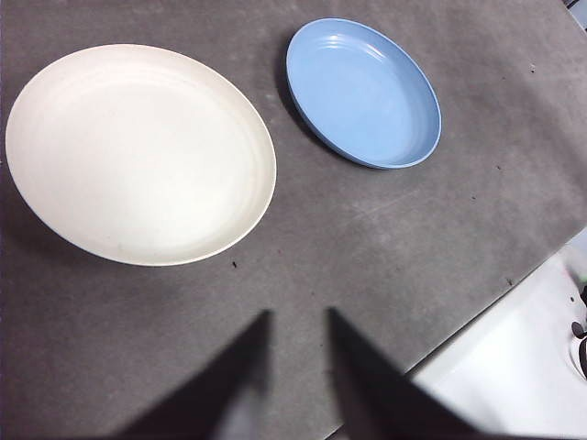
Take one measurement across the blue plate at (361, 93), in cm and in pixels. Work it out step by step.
Actual span: about 20.0 cm
Opposite edges: (298, 30), (426, 158)
Span in the image = sqrt((426 - 298)^2 + (158 - 30)^2) = 181 px
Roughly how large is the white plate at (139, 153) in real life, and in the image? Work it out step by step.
Actual span: about 20.2 cm
Opposite edges: (7, 155), (273, 155)
Span in the image = 273 - 7 = 266 px
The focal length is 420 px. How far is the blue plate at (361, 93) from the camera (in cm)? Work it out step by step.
Depth = focal length * actual span / span in the image = 420 * 20.0 / 181 = 46.4 cm
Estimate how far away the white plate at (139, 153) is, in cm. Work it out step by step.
Depth = focal length * actual span / span in the image = 420 * 20.2 / 266 = 31.9 cm
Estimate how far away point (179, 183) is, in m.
0.35
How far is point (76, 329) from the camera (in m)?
0.28
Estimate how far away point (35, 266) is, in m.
0.29
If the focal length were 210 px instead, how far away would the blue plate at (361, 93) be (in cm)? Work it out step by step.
Depth = focal length * actual span / span in the image = 210 * 20.0 / 181 = 23.2 cm
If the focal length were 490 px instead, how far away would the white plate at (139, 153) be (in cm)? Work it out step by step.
Depth = focal length * actual span / span in the image = 490 * 20.2 / 266 = 37.2 cm
